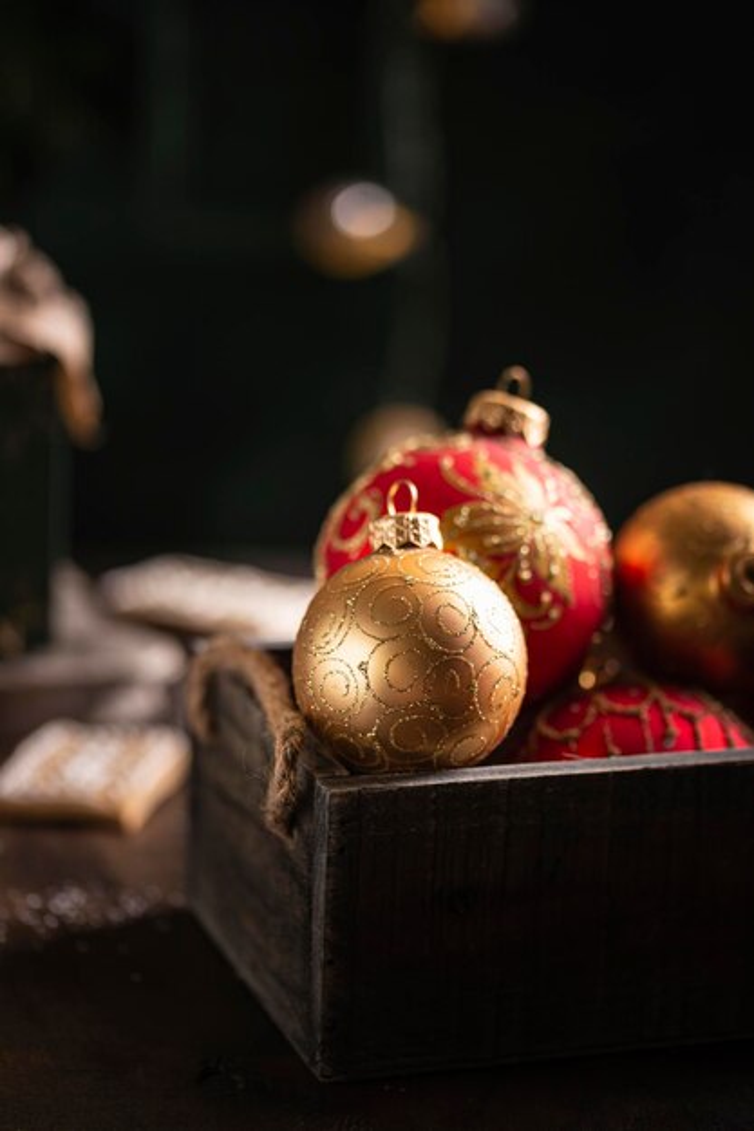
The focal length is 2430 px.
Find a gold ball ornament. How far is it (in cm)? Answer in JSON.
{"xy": [409, 654], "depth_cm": 62.2}
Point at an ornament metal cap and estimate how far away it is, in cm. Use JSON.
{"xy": [508, 409], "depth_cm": 72.1}
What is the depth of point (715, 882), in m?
0.65
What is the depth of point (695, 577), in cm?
69.9
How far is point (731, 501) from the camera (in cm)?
71.3
